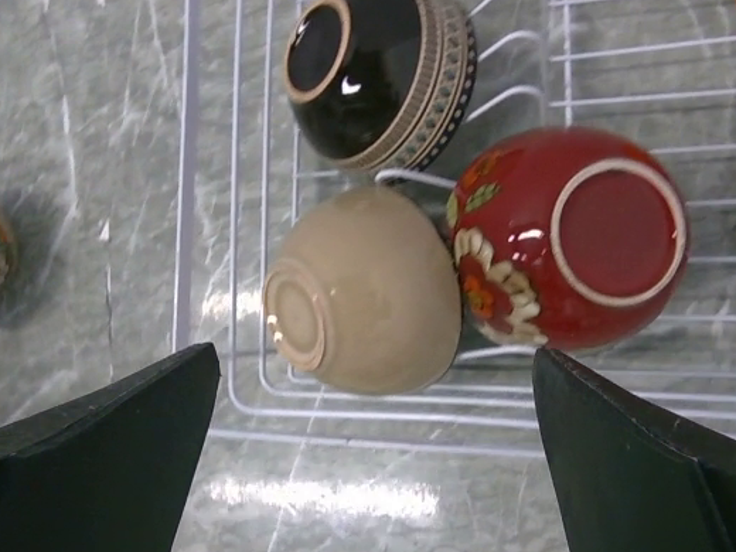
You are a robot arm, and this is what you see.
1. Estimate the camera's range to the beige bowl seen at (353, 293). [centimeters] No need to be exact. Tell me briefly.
Somewhere near 24 cm.
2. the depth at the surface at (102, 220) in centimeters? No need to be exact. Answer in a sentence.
The surface at (102, 220) sits about 45 cm away.
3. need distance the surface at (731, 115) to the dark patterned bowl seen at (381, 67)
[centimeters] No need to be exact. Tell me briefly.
Straight line: 20 cm.
